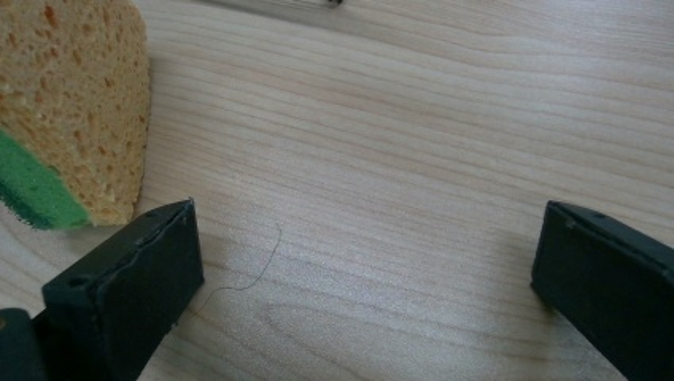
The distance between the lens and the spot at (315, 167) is 11.2 cm.
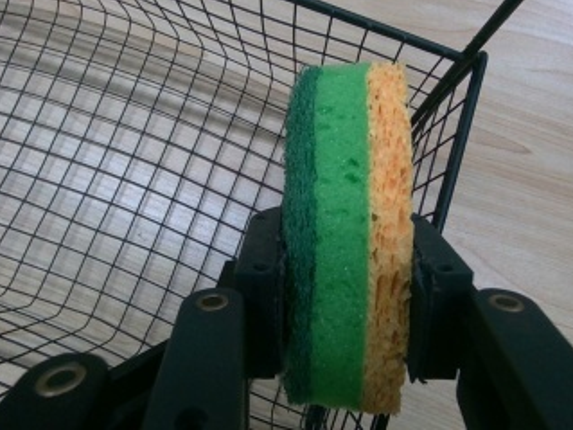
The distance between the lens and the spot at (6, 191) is 18.9 cm.
